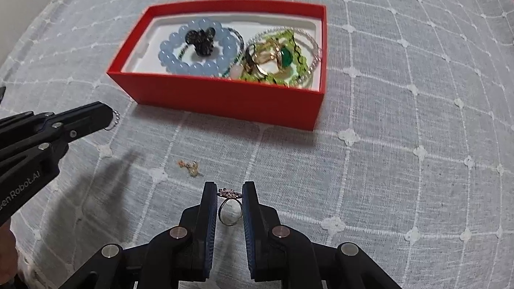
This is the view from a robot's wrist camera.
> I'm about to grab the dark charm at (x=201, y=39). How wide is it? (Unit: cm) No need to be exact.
Best guess: 2 cm.
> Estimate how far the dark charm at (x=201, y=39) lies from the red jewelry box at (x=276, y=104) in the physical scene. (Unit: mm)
Straight line: 83 mm.
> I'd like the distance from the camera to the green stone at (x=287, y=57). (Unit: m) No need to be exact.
Close to 0.15 m.
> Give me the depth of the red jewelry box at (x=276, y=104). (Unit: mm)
About 154 mm.
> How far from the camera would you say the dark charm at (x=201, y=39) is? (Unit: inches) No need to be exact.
It's about 7 in away.
